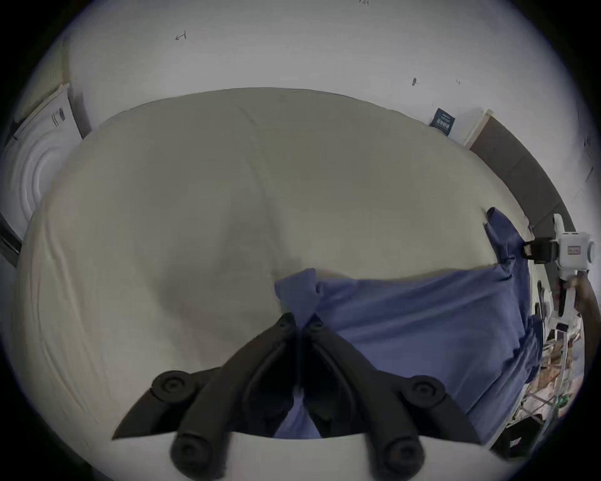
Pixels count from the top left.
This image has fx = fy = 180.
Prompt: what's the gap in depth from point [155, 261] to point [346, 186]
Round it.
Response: Roughly 8 centimetres

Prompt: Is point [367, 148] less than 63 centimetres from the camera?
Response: Yes

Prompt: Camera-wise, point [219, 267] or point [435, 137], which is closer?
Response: Point [219, 267]

